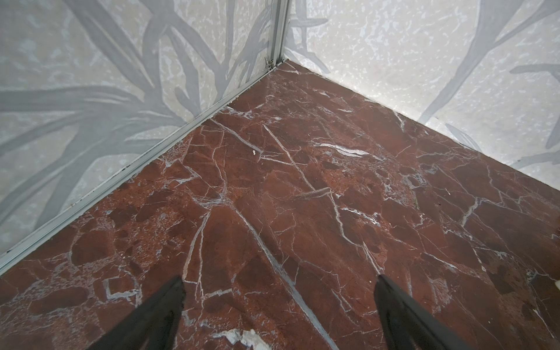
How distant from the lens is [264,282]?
20.5 centimetres

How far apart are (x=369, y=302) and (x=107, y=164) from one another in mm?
377

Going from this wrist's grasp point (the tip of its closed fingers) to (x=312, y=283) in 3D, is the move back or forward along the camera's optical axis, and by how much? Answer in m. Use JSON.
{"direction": "forward", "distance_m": 0.119}

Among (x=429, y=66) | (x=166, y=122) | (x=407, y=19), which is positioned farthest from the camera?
(x=429, y=66)

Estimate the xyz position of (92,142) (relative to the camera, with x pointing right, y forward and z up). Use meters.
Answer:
(-0.239, 0.251, 0.038)

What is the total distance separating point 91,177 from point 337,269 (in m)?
0.342

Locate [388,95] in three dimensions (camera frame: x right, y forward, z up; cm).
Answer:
(25.8, 46.2, 17.3)

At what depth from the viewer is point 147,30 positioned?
24.9 centimetres

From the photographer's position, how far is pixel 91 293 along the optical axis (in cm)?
17.7

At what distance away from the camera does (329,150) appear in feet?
1.092

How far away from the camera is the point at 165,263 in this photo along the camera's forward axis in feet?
0.654

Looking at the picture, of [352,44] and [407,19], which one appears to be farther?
[352,44]

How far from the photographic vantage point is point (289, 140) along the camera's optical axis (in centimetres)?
32.9

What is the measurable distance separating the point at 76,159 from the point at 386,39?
0.554m

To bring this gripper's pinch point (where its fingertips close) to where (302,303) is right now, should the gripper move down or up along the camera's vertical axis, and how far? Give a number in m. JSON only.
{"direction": "down", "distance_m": 0.073}

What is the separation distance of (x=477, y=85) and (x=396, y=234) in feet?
1.128

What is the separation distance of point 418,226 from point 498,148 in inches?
12.92

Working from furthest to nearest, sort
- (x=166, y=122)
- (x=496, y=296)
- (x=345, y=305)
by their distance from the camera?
(x=166, y=122) → (x=496, y=296) → (x=345, y=305)

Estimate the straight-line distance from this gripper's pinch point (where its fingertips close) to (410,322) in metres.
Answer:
0.053

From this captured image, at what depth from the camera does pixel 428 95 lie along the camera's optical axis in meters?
0.424

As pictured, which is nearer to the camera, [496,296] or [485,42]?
[496,296]

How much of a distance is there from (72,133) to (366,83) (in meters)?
0.536

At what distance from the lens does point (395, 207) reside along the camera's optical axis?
0.289 meters

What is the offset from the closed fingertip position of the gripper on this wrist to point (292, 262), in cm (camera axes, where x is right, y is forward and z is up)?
(1.7, 12.7, -4.2)

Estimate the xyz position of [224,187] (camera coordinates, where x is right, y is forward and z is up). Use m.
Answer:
(-0.072, 0.259, -0.017)

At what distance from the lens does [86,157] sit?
0.828 ft

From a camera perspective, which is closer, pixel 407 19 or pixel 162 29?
pixel 162 29
